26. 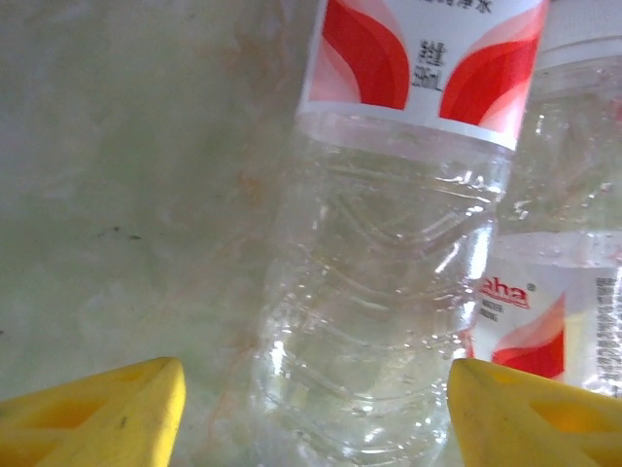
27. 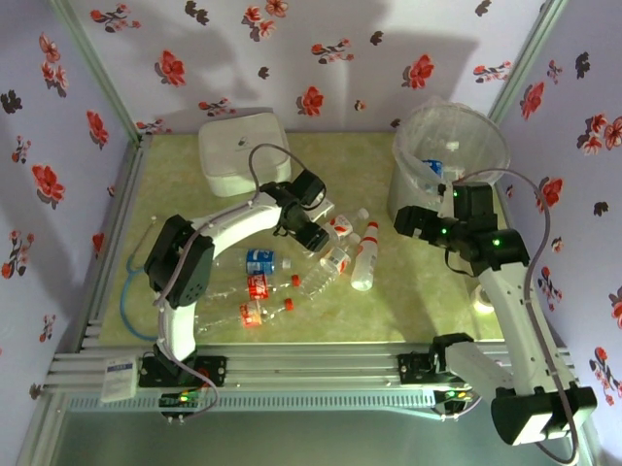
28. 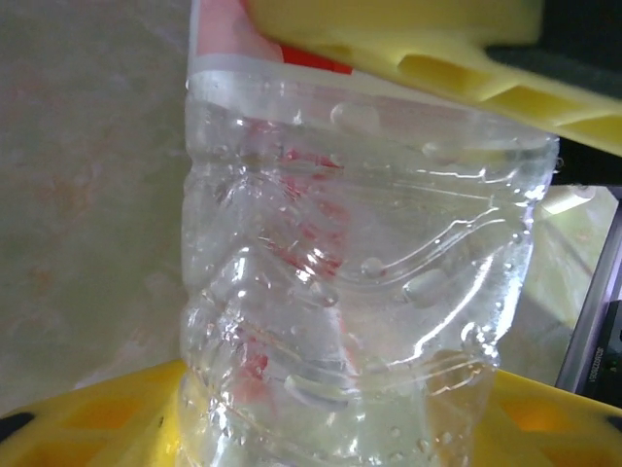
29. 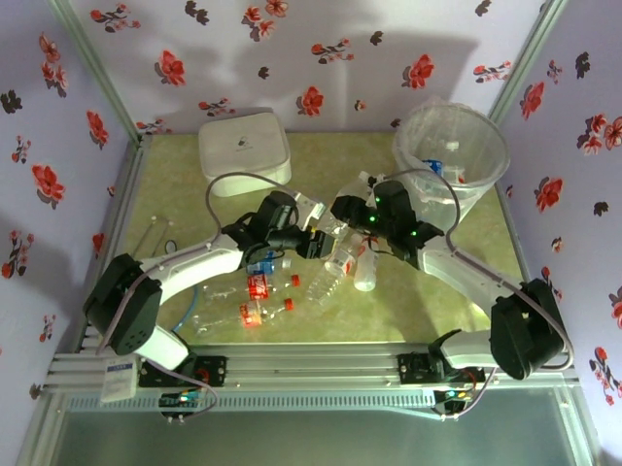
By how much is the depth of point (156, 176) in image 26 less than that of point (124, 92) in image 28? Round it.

10 centimeters

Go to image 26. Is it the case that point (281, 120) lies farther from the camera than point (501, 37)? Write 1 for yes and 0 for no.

1

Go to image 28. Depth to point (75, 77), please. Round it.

24 centimeters

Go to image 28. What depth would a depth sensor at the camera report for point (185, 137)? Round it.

26 centimeters

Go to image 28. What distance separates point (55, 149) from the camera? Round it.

22 centimeters

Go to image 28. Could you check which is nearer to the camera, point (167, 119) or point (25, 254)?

Point (25, 254)

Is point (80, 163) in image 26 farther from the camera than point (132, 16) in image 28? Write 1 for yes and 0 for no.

0

